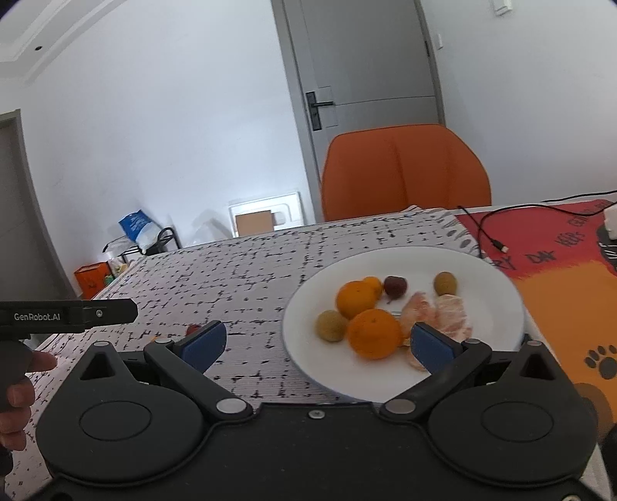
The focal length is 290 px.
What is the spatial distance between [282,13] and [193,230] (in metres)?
1.585

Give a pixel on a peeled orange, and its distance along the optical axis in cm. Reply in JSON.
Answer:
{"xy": [444, 314], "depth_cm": 23.2}

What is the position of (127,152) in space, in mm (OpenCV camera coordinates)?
(-1400, -747, 1687)

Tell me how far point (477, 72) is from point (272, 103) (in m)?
1.152

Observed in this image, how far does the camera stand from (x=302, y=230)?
21.27 inches

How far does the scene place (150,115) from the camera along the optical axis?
1574 mm

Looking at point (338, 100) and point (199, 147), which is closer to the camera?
point (338, 100)

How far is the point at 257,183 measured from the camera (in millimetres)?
1769

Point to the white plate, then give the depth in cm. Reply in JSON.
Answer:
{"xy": [498, 308], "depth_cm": 20.9}

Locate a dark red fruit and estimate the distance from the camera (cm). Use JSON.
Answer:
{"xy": [395, 286], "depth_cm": 28.4}

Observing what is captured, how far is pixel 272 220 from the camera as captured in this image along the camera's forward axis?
1.797 metres

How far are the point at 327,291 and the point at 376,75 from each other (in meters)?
1.608

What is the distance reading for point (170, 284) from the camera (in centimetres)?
43.7

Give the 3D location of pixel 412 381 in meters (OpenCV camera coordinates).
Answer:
(0.071, 0.095, 0.192)

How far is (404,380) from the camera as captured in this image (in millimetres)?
195

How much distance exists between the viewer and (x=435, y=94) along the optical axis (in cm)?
144.6

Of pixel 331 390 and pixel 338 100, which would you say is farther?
pixel 338 100

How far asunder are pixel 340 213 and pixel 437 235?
337mm

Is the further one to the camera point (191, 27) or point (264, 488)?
point (191, 27)

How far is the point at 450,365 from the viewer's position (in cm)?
7.2
